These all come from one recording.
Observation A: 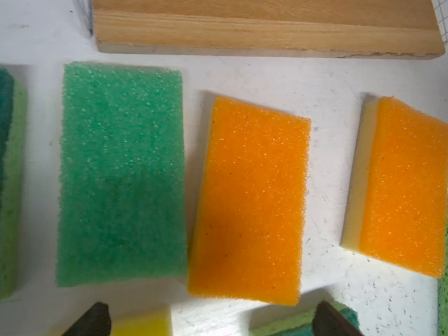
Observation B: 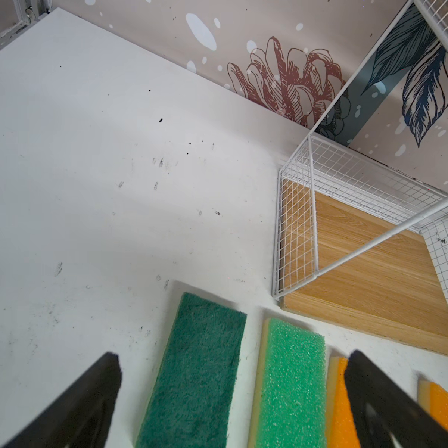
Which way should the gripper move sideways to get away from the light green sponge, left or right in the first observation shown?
right
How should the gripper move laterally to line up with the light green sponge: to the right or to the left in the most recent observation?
right
